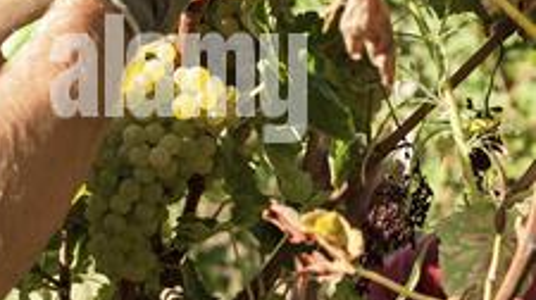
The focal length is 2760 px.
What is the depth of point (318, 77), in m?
1.995
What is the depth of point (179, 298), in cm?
205.5
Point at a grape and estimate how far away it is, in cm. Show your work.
Position in the image: (151, 160)
Endpoints: (110, 277), (184, 67)
Span in pixels = √((184 − 110)² + (277 − 67)²) = 223 px
Physical span ≈ 15.8 cm
Depth = focal length × physical span ÷ span in pixels = 2760 × 15.8 ÷ 223 = 195.6 cm
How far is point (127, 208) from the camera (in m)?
1.974
